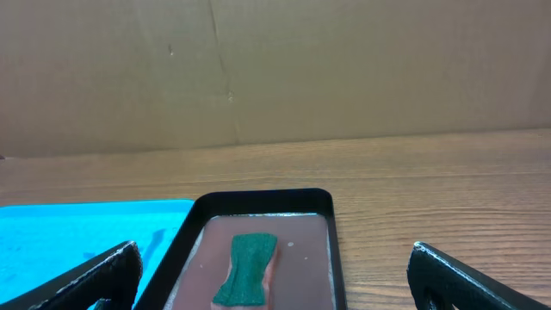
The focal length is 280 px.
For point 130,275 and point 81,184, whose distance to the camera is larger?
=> point 81,184
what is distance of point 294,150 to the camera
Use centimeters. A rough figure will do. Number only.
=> 59
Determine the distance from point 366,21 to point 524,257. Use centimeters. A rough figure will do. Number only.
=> 42
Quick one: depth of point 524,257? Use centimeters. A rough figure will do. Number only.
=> 29
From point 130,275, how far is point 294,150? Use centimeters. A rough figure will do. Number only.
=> 51
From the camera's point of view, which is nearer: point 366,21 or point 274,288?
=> point 274,288
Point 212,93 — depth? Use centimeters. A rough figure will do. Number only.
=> 60
